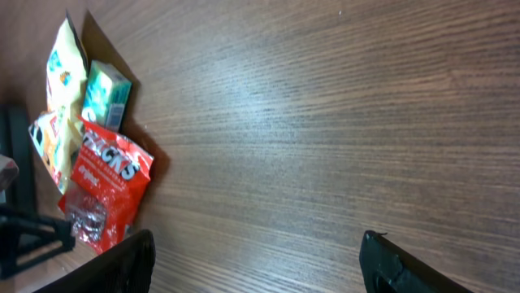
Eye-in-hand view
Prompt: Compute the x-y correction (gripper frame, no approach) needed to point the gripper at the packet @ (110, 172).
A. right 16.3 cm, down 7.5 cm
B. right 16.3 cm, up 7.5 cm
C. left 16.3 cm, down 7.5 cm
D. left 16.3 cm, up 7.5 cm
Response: C

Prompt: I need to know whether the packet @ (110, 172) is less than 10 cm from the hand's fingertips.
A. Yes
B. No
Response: B

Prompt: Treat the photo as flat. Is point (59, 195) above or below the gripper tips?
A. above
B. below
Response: A

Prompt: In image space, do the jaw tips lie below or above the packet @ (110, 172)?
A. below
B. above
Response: A

